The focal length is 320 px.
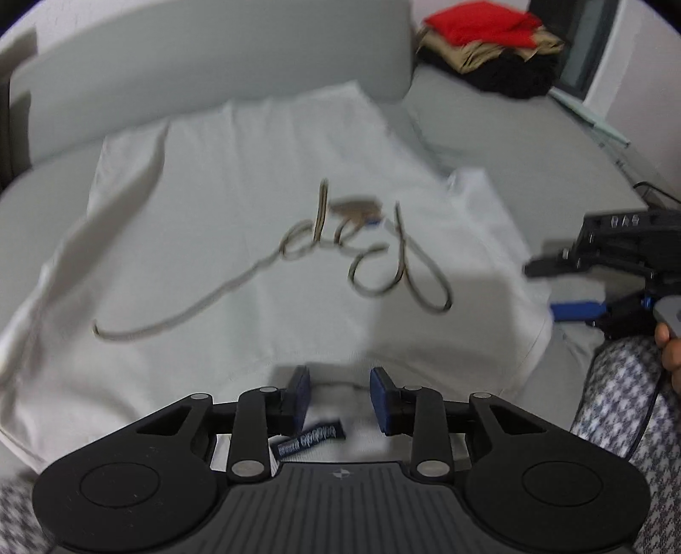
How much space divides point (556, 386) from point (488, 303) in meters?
0.080

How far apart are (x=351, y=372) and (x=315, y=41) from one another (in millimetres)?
521

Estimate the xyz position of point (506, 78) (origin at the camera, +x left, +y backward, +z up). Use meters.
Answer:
(-0.258, -0.361, 0.352)

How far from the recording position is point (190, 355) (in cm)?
16.5

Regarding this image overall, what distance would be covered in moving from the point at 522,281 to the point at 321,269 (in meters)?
0.159

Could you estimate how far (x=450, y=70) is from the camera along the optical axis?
0.418 meters

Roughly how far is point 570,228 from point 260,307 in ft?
0.975

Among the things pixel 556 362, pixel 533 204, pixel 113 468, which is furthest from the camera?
pixel 533 204

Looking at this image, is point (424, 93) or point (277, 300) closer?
point (277, 300)

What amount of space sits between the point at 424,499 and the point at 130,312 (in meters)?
0.210

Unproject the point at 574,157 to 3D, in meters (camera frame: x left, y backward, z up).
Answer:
(-0.290, -0.290, 0.179)

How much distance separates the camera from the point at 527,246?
266mm

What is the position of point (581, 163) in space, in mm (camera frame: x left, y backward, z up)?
(-295, -283, 169)

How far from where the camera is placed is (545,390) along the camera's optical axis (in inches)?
7.01

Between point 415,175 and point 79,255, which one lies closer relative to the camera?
point 79,255

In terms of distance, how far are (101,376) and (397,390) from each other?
0.171m

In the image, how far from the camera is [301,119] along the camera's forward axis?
0.383 metres

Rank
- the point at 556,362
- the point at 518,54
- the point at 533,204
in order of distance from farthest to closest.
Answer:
1. the point at 518,54
2. the point at 533,204
3. the point at 556,362

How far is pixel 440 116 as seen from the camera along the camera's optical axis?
401mm

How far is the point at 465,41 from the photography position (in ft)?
1.179

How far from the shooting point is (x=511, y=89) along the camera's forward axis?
0.364 metres

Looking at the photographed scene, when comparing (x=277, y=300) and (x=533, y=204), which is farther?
(x=533, y=204)

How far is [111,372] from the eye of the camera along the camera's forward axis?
0.149 meters
